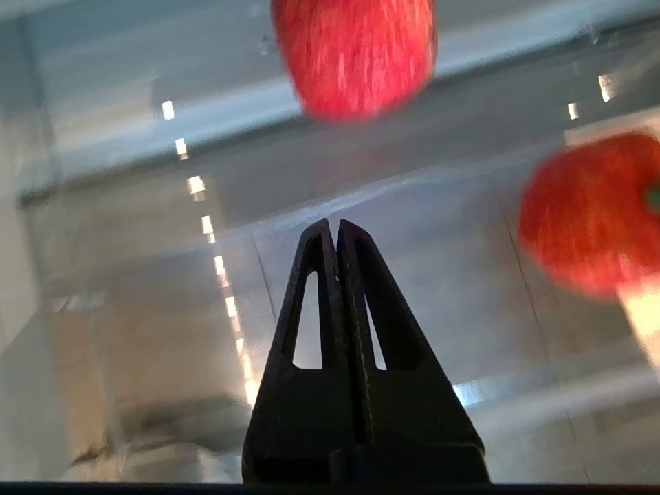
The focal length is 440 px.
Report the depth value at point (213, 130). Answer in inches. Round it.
11 inches
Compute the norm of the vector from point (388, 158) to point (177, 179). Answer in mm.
151 millimetres
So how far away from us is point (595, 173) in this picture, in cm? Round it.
19 centimetres
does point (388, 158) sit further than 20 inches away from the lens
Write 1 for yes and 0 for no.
0
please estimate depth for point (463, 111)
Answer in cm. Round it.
32 centimetres
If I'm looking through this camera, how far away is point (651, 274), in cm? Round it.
19 centimetres
